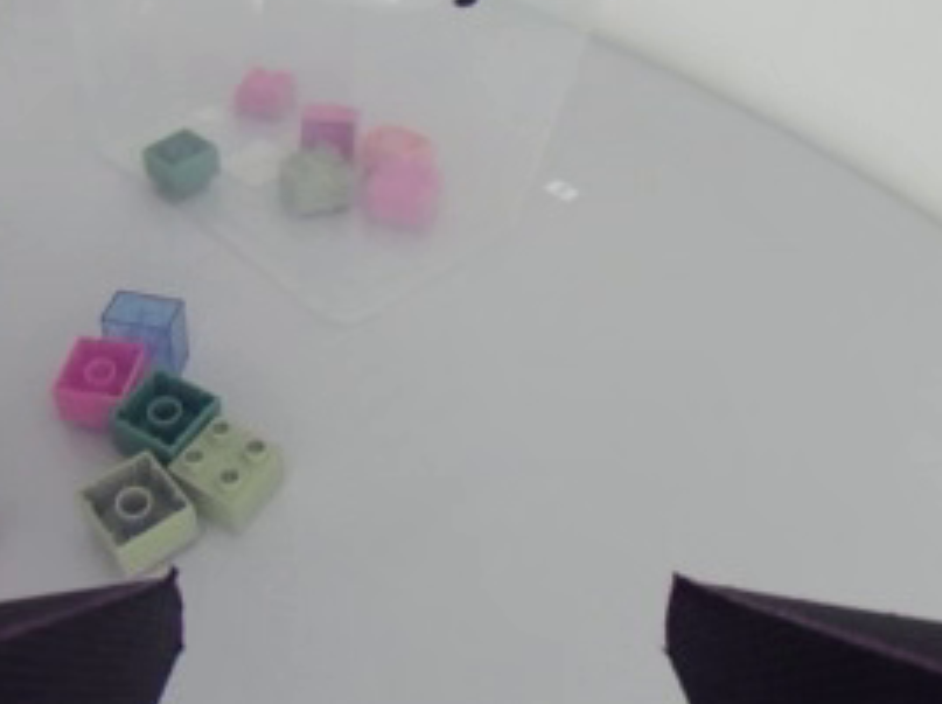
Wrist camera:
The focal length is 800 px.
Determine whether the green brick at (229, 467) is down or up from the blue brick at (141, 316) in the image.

Down.

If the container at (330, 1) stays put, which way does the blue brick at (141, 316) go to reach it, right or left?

Right.

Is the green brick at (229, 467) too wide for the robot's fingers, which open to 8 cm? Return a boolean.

False

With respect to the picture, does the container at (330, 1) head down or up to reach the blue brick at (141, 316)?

Down.

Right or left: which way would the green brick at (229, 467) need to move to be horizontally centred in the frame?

Right.

